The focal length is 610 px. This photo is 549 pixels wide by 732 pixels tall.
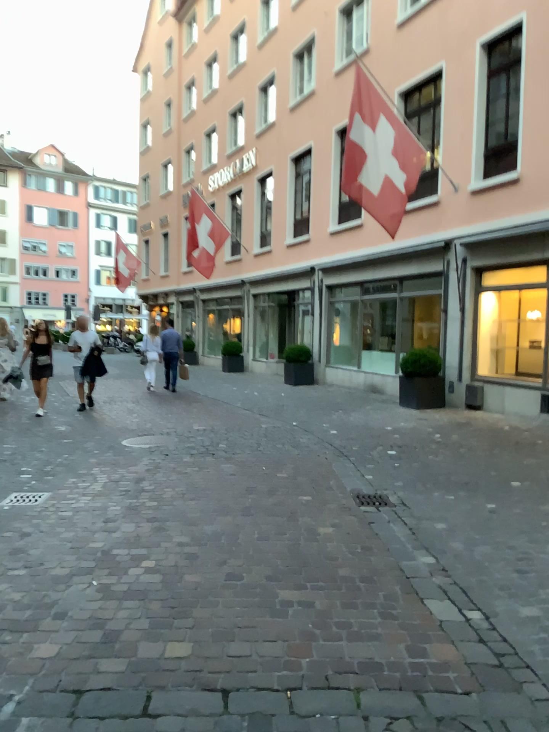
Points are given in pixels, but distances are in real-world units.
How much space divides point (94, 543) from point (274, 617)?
1463 millimetres

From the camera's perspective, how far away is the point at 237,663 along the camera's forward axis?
2426 millimetres

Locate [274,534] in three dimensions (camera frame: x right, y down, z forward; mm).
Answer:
(7, 1155, 3963)

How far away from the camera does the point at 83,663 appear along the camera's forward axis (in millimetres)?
2414

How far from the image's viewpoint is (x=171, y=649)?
252cm

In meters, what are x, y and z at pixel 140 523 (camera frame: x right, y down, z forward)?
(-0.91, 1.13, 4.16)

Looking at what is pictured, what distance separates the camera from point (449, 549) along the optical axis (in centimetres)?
377

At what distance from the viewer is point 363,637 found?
8.71ft

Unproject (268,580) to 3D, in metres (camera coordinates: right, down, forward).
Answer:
(-0.02, 1.18, 3.22)

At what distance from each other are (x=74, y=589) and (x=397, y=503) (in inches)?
102

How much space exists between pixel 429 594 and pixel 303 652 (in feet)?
2.98

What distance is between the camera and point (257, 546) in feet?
12.3

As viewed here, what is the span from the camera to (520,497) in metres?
4.82

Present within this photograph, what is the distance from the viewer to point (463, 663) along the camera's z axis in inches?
98.0

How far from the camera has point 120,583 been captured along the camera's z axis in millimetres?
3160
